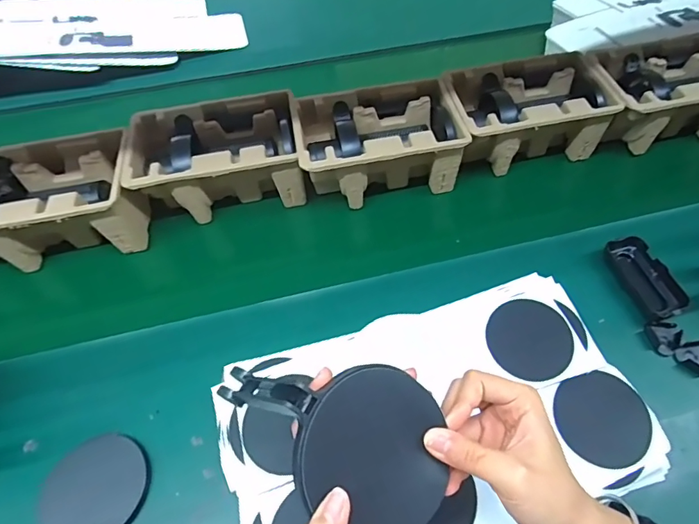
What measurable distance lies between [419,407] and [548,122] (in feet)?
1.509

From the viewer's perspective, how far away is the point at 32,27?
922mm

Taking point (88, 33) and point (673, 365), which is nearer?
point (673, 365)

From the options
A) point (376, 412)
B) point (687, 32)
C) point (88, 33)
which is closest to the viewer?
point (376, 412)

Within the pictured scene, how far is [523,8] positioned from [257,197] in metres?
0.889

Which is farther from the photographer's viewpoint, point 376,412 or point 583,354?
point 583,354

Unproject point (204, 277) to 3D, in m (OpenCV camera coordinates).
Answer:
(-0.218, 0.022, 0.722)

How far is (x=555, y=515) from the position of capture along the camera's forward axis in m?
0.270

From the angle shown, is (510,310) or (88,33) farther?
(88,33)

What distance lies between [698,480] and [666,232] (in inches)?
13.74

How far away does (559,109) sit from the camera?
23.13 inches

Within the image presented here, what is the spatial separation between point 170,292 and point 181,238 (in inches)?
3.95

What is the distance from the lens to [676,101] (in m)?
0.579

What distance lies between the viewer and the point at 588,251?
0.567 metres

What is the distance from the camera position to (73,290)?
2.355ft

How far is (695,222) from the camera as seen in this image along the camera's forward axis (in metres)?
0.617

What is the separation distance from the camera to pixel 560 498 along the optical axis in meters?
0.274

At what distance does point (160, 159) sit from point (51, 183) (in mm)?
150

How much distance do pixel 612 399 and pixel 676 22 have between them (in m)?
0.648

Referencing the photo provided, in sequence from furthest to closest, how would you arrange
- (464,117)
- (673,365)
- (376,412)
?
1. (464,117)
2. (673,365)
3. (376,412)

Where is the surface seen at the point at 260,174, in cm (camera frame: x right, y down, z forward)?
(-12.1, -12.2, 63.8)

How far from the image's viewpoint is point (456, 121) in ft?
1.959

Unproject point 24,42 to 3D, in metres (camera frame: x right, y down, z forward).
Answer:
(-0.594, -0.406, 0.878)
